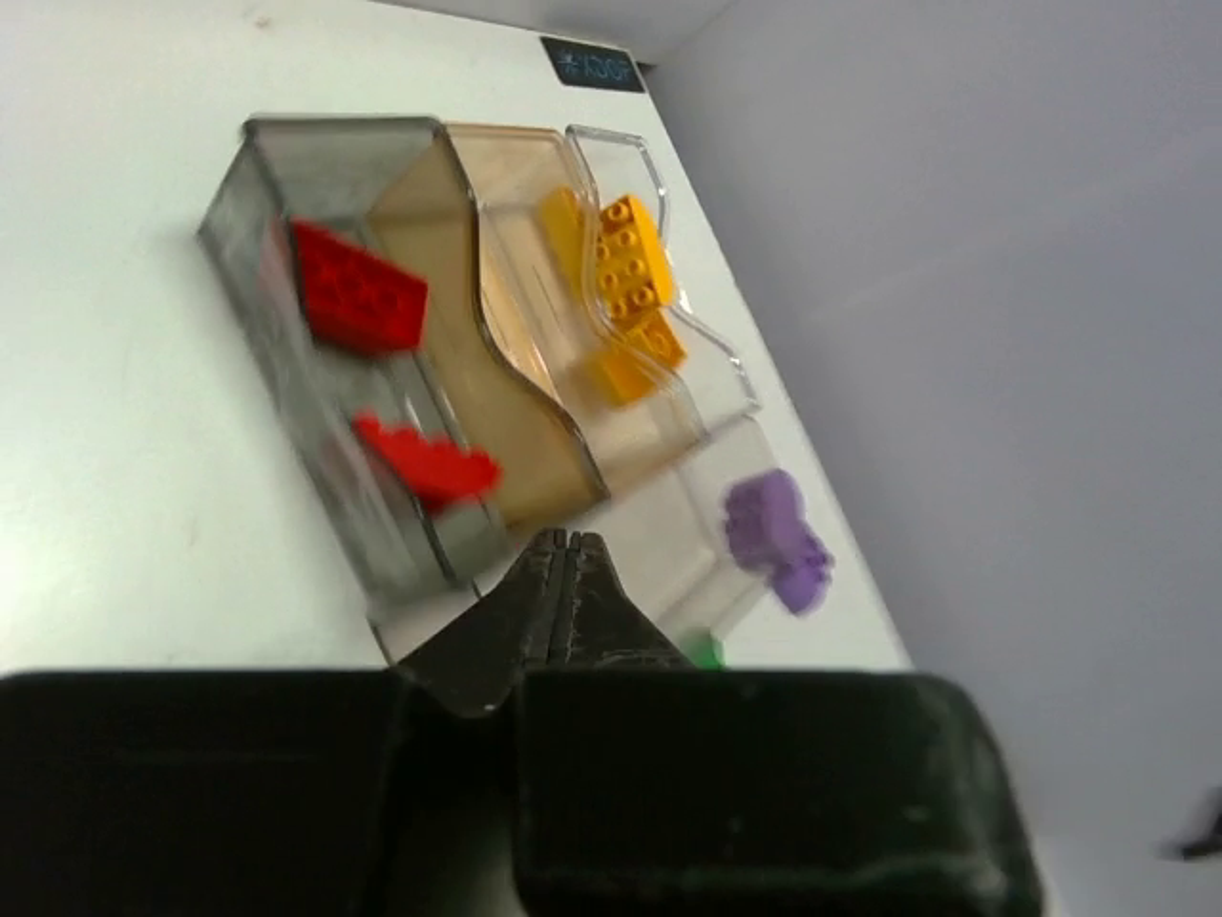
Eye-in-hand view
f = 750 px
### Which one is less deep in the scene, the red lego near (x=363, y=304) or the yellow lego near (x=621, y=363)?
The red lego

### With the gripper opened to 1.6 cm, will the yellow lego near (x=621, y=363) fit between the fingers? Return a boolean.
False

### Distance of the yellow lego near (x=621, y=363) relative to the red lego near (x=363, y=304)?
Approx. 13.5 cm

